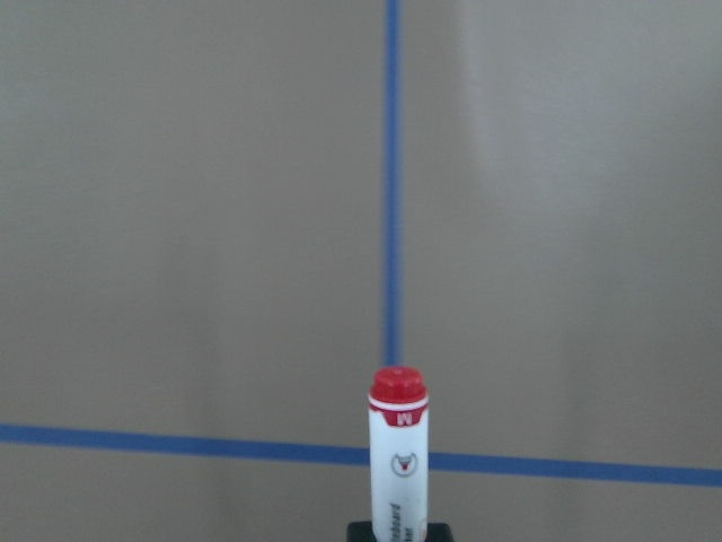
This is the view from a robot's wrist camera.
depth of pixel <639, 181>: 354 millimeters.
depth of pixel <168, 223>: 321 millimeters.
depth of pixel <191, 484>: 285 millimeters.
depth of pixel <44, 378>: 293 millimeters.
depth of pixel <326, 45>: 362 millimeters.
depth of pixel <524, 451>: 303 millimeters.
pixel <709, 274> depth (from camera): 340 millimeters.
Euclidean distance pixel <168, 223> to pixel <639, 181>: 310 millimeters.
